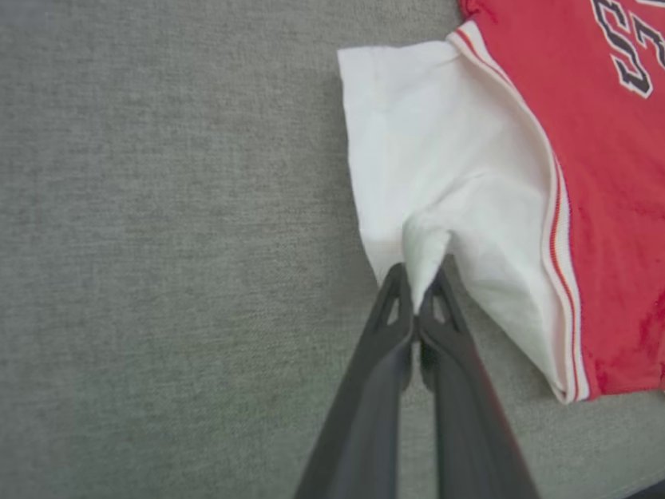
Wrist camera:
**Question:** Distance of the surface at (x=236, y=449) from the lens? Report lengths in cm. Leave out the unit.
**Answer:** 12.9

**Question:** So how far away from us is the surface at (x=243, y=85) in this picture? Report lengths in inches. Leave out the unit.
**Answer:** 5.7

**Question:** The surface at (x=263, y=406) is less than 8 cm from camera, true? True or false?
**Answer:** False.

